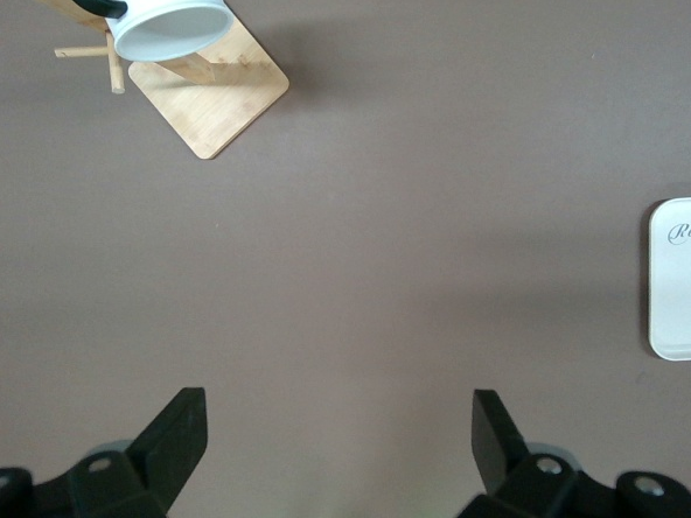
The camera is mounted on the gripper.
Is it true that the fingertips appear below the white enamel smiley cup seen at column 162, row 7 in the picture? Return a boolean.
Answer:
True
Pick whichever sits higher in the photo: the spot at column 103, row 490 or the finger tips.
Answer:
The finger tips
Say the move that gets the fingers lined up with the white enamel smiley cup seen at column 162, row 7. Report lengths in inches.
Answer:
5.3 left / 8.4 up
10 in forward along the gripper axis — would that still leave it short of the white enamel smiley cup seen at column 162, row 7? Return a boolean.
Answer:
False
